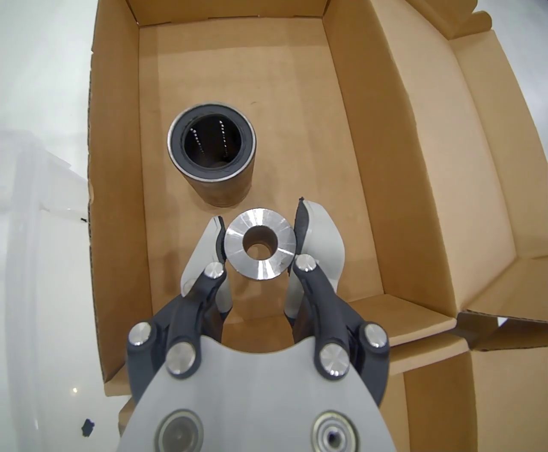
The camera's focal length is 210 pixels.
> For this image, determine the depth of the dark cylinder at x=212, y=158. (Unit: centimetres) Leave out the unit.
16.4
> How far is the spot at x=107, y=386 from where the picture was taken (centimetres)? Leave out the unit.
9.9
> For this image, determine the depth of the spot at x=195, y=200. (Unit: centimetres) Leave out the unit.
17.9
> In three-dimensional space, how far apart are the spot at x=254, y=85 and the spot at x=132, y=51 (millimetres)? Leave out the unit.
118
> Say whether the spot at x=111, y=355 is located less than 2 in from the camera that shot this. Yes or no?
No
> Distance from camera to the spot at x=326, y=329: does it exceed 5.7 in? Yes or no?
No
